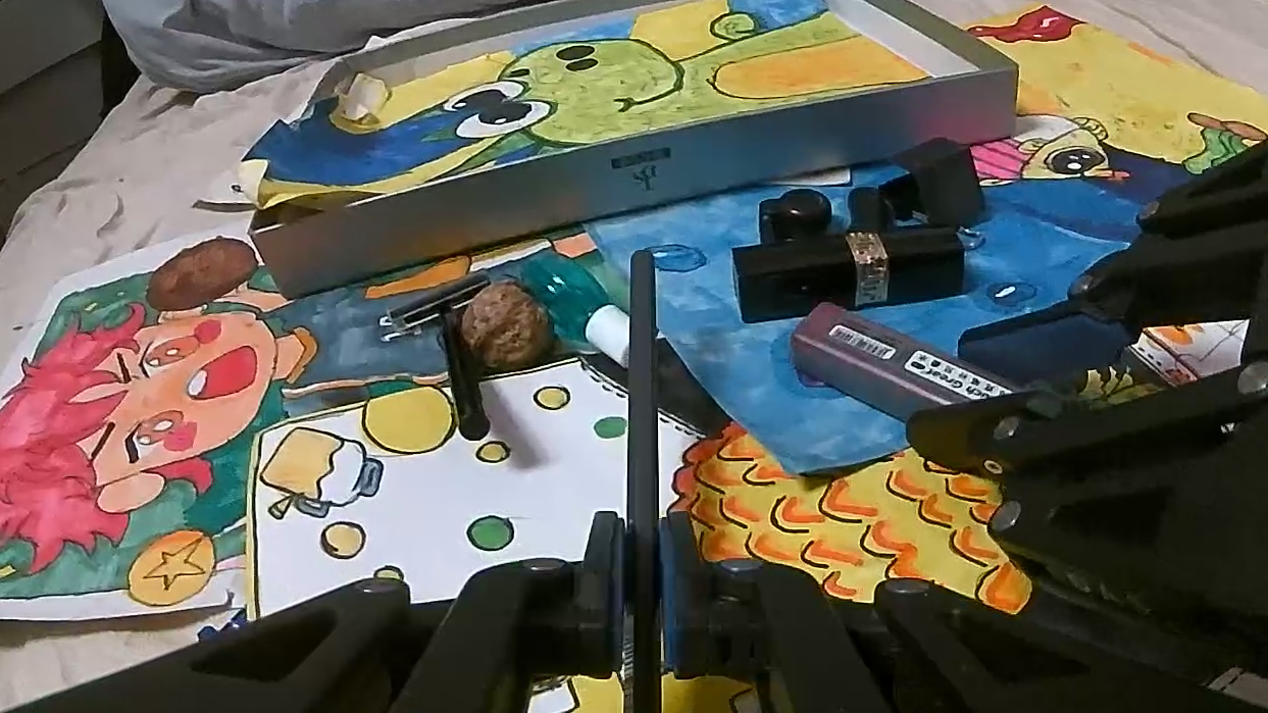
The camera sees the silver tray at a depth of thirty centimetres.
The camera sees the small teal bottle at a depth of twenty-six centimetres.
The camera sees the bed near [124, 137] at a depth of fifty-nine centimetres.
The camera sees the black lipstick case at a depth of twenty-four centimetres.
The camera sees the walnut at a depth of twenty-four centimetres.
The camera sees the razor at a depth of twenty-four centimetres.
